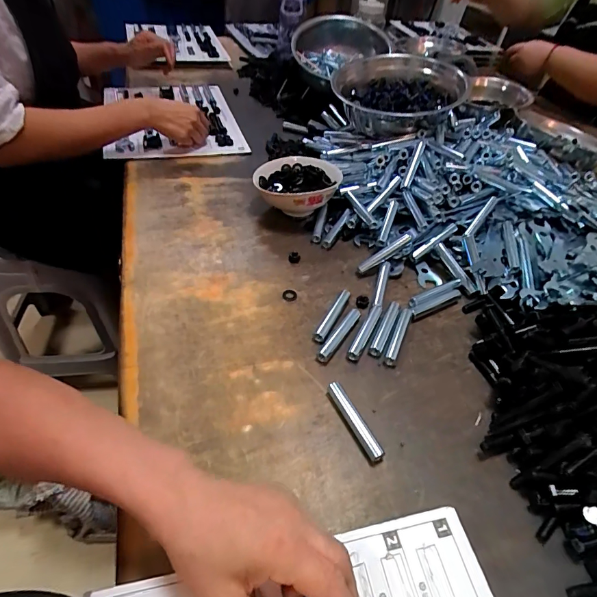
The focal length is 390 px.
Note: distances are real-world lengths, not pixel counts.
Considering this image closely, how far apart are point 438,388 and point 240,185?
491 millimetres

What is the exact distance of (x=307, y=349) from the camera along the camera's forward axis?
47.1cm

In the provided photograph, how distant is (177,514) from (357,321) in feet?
1.04

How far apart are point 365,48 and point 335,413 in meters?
0.95

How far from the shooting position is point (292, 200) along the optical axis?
1.950ft

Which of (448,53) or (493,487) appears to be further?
(448,53)

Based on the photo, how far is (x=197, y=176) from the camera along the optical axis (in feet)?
2.38

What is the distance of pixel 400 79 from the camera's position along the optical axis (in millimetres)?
842

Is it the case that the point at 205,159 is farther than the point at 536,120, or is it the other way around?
the point at 536,120

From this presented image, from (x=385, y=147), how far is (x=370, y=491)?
1.918ft

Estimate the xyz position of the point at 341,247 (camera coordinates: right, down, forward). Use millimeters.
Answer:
(69, -81, 621)

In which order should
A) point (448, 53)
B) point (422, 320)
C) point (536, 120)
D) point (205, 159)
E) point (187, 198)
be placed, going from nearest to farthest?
1. point (422, 320)
2. point (187, 198)
3. point (205, 159)
4. point (536, 120)
5. point (448, 53)

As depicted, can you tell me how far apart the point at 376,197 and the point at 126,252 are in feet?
1.32

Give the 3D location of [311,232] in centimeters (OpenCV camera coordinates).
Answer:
(2.2, -10.7, 63.7)

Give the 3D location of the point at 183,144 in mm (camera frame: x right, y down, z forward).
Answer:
(-229, -305, 776)

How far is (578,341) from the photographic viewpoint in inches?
16.39

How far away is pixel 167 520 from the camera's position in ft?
0.80

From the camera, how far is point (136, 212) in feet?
2.02

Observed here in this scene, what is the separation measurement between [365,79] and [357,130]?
137 millimetres

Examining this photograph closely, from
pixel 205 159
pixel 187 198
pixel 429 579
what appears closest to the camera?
pixel 429 579

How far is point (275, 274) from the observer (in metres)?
0.56

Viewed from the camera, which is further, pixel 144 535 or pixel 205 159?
pixel 205 159

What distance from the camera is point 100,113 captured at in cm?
66.7
